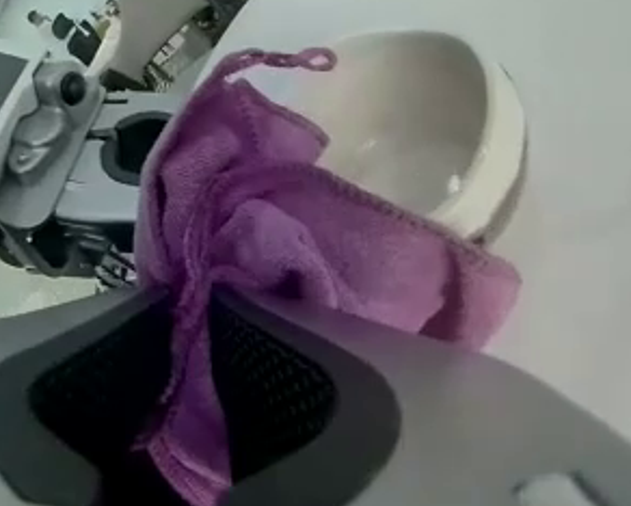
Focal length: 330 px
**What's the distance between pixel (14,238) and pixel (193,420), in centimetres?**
10.5 centimetres

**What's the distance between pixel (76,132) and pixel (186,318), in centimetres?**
10.7 centimetres

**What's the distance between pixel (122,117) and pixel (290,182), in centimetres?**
10.6 centimetres

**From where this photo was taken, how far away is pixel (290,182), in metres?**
0.115 metres

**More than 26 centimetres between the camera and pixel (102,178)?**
no

